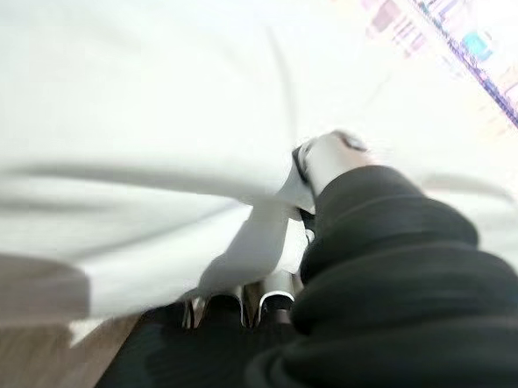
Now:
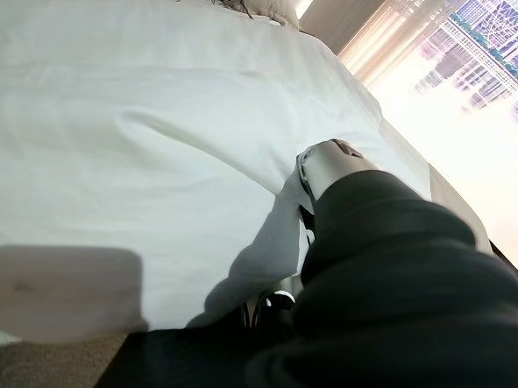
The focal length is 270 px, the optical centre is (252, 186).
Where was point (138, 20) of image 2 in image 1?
out of view
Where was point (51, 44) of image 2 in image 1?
out of view
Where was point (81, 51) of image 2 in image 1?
out of view
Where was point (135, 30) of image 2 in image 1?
out of view
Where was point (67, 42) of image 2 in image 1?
out of view
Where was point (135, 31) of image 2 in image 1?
out of view
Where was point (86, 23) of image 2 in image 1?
out of view
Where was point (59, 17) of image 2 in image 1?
out of view
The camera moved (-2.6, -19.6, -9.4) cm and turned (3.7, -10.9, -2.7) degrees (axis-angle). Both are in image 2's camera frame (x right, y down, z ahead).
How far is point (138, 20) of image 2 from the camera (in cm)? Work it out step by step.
Same point in image 1: out of view, so can't triangulate
Depth ~ 43.2 cm
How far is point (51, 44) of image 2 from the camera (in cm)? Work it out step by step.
Same point in image 1: out of view, so can't triangulate
Depth ~ 31.1 cm
